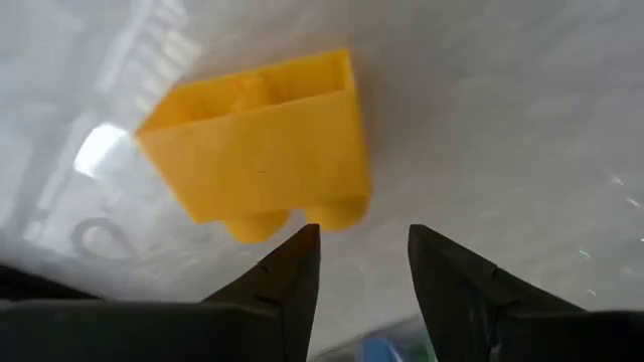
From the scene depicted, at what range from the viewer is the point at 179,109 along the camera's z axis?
0.361ft

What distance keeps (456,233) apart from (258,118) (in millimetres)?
129

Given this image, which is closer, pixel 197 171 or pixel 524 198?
pixel 197 171

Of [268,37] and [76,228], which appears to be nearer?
[268,37]

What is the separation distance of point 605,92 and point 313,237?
0.390 ft

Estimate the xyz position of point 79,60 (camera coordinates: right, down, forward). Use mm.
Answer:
(-86, -43, 112)

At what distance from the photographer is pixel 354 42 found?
0.351ft

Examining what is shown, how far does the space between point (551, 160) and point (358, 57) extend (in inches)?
3.78

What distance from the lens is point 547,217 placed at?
0.162 m

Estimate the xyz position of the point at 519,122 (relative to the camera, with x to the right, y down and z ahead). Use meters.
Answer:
(0.076, -0.024, 0.126)

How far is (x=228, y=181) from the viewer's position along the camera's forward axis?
9.8 cm

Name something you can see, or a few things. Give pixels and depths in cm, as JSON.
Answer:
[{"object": "yellow brick", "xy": [260, 151], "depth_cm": 9.1}]

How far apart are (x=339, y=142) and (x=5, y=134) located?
143 mm

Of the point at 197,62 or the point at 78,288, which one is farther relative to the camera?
the point at 78,288

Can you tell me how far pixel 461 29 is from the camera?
10.4cm

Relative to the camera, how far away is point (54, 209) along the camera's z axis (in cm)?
16.3

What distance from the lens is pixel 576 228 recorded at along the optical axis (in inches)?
6.58

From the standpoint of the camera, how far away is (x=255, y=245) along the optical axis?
0.178m
